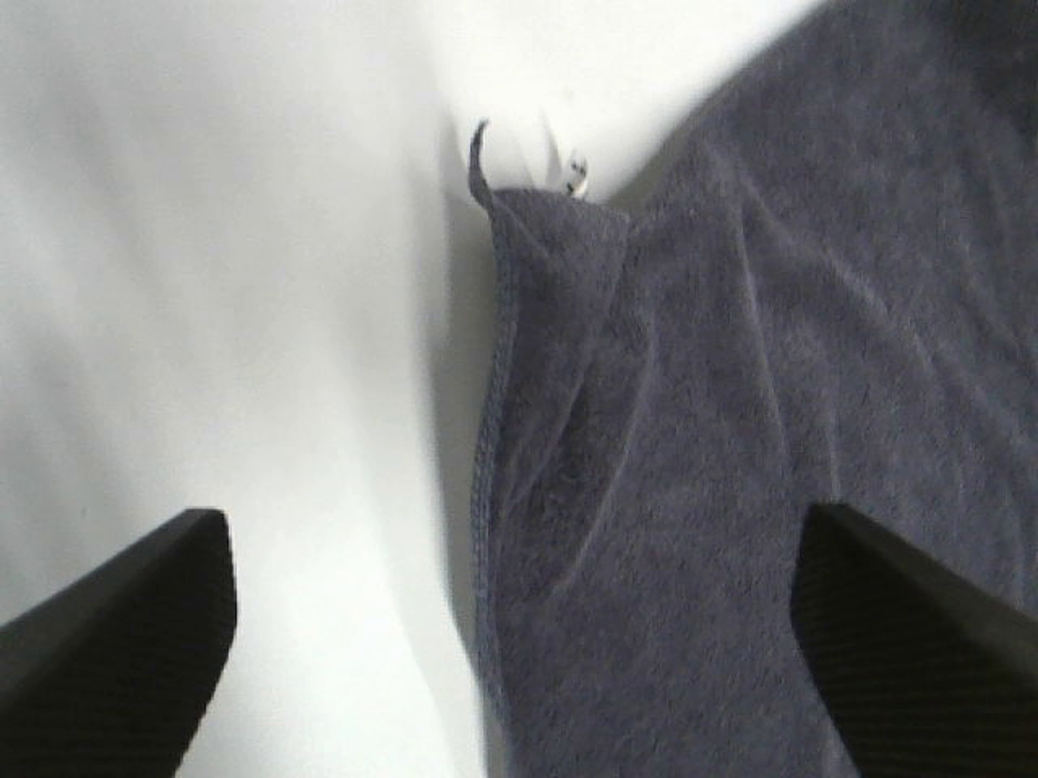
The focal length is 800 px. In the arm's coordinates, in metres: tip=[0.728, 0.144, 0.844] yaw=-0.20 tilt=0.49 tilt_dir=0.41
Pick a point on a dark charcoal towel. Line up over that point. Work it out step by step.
Dark charcoal towel: at (805, 331)
Where the gripper would land: (343, 431)
Error right in the picture: about 0.168 m
Error up in the picture: about 0.026 m
Picture right, in the arm's axes = (cos(yaw), sin(yaw)) = (cos(-0.20), sin(-0.20)) = (0.980, -0.199)
Picture up, in the arm's axes = (-sin(yaw), cos(yaw)) = (0.199, 0.980)
Move = error right * picture right + error up * picture up = 0.168 * (0.980, -0.199) + 0.026 * (0.199, 0.980) = (0.170, -0.008) m
Goal = tip + move = (0.728, 0.144) + (0.170, -0.008) = (0.898, 0.136) m
Distance to move = sqrt(0.170^2 + (-0.008)^2) = 0.170 m
Already lined up (within 0.02 m)? 0.170 >= 0.02, so no
